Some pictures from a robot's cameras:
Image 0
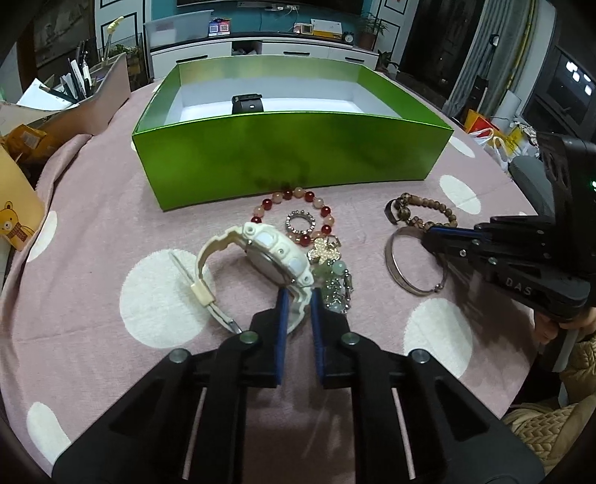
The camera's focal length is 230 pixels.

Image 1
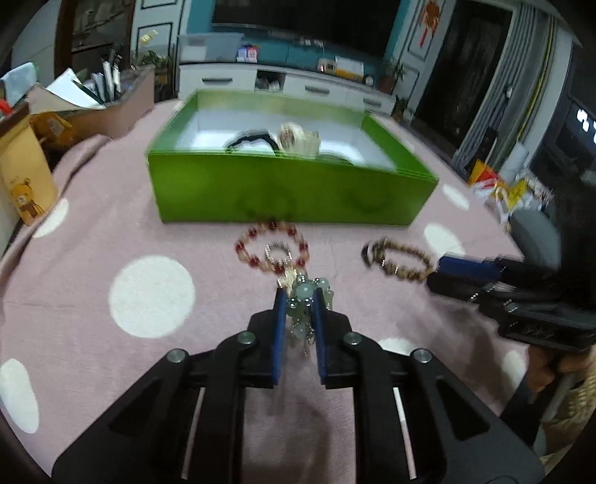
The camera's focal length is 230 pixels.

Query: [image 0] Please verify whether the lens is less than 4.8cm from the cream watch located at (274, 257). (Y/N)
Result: N.
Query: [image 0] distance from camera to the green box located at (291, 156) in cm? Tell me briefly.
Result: 15.9cm from the camera.
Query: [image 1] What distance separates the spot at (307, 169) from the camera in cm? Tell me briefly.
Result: The camera is 17.2cm from the spot at (307, 169).
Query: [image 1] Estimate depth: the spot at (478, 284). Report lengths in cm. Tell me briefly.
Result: About 11.4cm.
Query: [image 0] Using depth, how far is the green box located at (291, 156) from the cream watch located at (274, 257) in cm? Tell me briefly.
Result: Approximately 8.2cm.
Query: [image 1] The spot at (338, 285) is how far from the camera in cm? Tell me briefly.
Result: Its depth is about 18.4cm.
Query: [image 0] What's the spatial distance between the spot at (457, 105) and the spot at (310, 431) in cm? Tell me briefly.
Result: Estimated: 259.0cm.
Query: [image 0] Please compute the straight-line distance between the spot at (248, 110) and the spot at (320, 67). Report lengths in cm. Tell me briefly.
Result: Just about 19.7cm.
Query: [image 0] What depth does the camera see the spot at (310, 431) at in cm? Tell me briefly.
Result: Around 9.2cm.
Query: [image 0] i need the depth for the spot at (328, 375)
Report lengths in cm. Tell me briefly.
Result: It's about 6.5cm away.
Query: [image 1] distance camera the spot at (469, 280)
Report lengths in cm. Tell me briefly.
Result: Roughly 12.1cm.
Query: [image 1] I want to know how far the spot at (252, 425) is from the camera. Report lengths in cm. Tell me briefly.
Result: 10.0cm, roughly.
